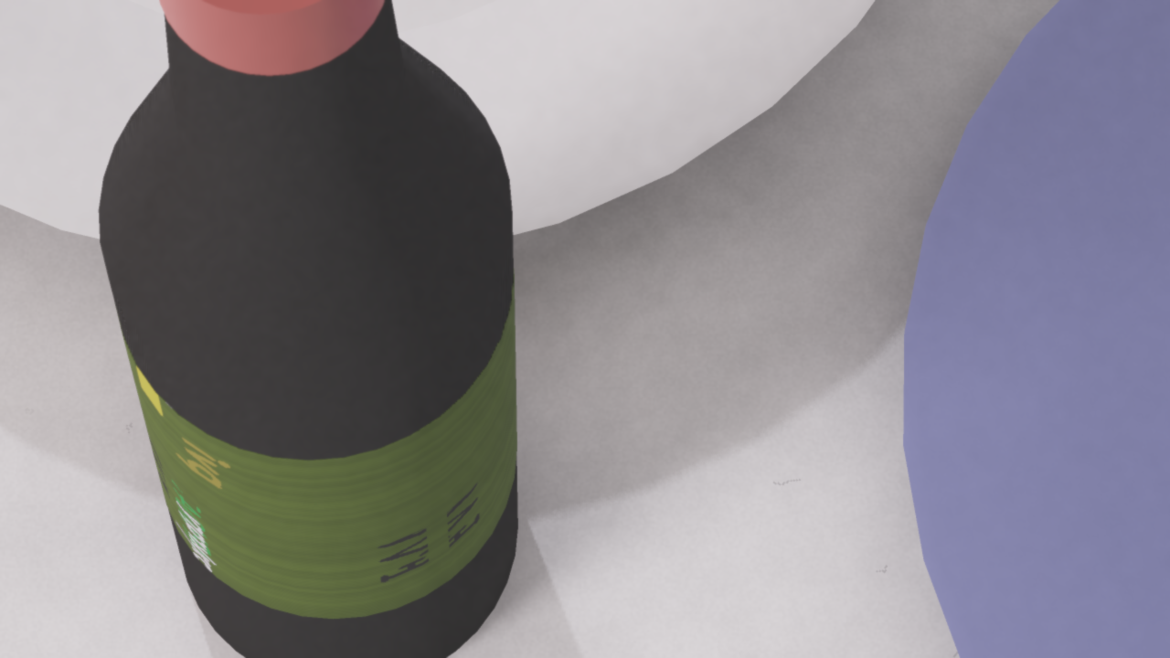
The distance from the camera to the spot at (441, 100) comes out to 22.0 inches.
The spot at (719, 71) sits 28.3 inches from the camera.
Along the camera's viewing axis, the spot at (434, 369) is 22.6 inches out.
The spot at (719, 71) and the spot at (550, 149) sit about 1.3 inches from each other.
